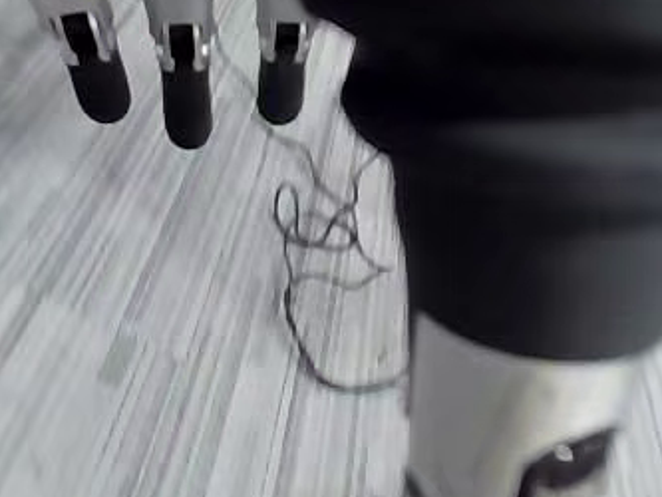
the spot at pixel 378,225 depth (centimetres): 103.0
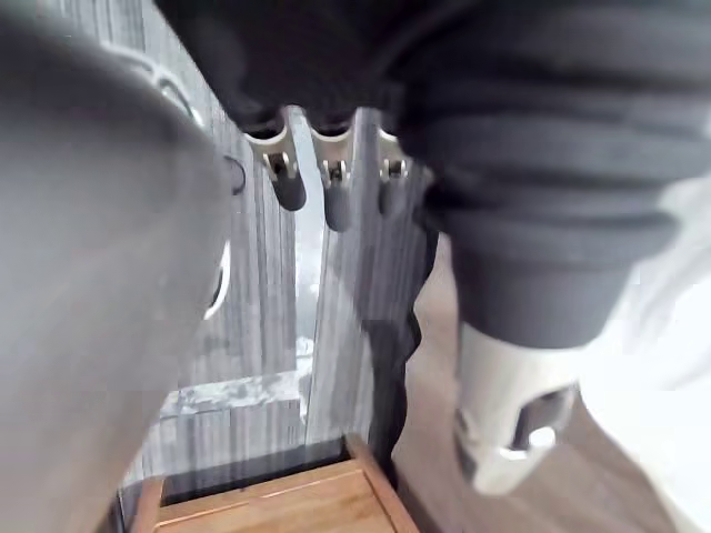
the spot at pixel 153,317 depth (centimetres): 13.0
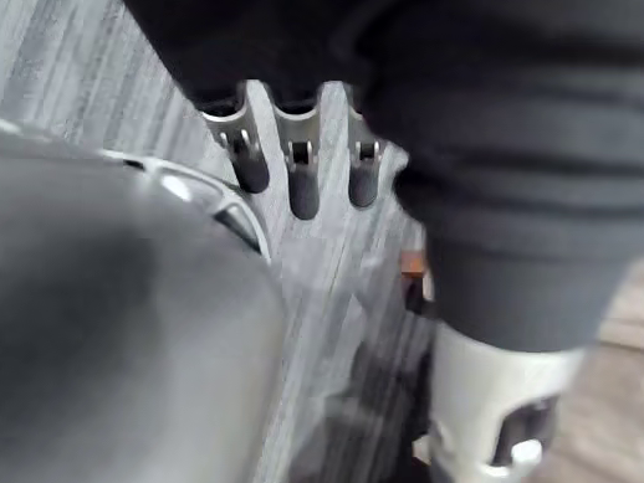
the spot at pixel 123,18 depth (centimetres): 49.8
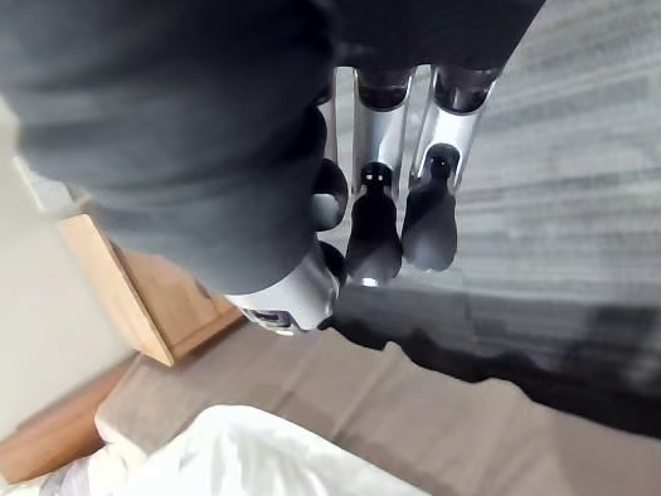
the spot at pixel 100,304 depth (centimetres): 118.8
